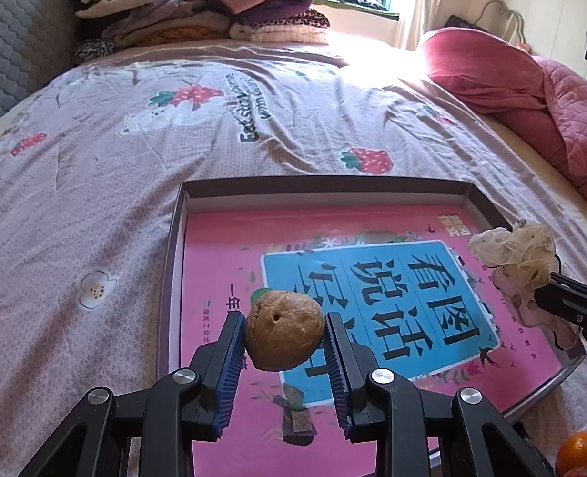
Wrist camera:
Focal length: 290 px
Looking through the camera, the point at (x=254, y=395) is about 14.5 centimeters away.
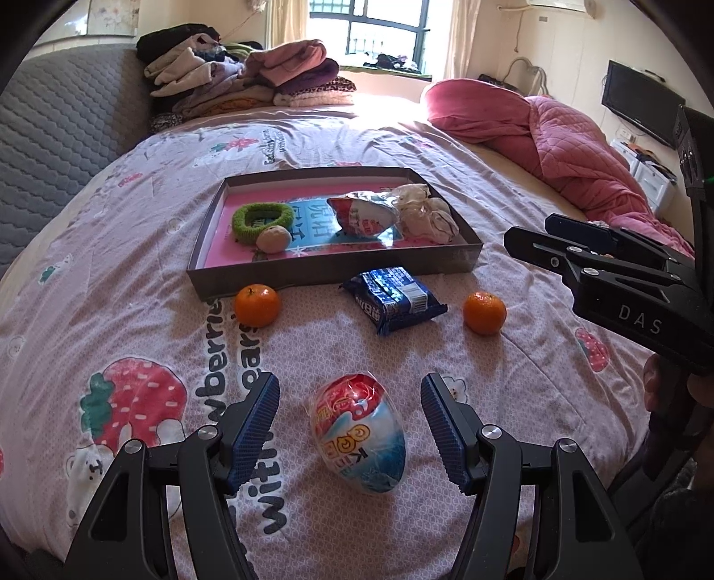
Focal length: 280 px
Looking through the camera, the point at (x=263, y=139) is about 55.1 centimeters away.
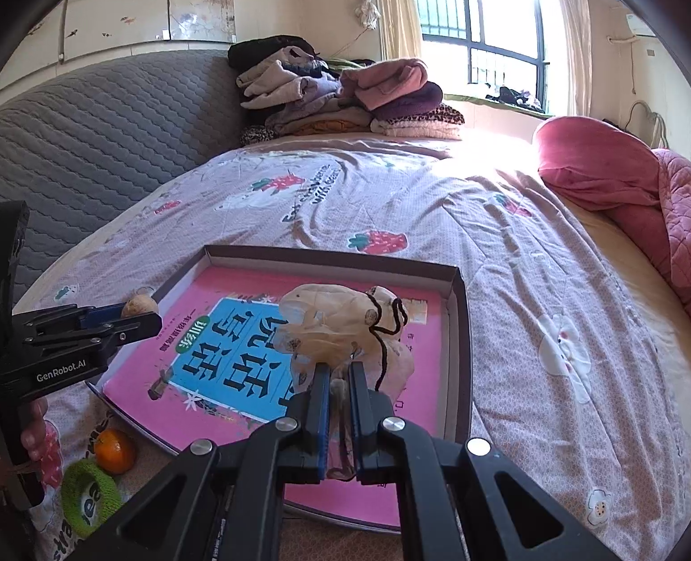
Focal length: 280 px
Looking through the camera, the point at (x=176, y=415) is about 16.7 centimeters away.
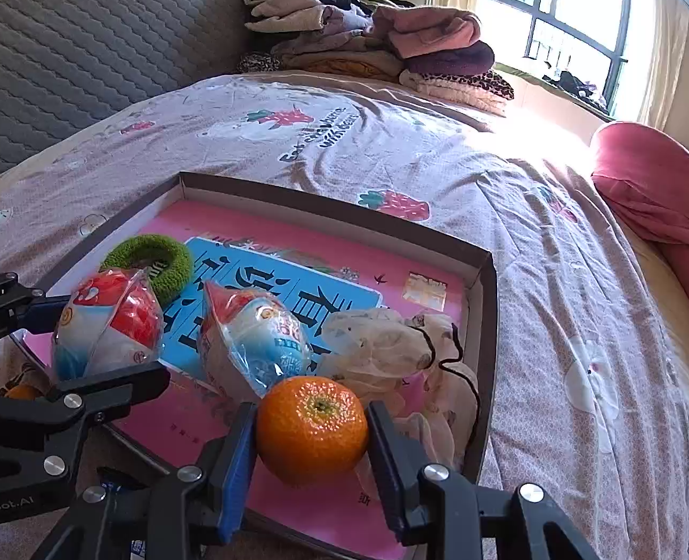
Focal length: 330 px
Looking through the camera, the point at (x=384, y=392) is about 13.5 centimeters away.
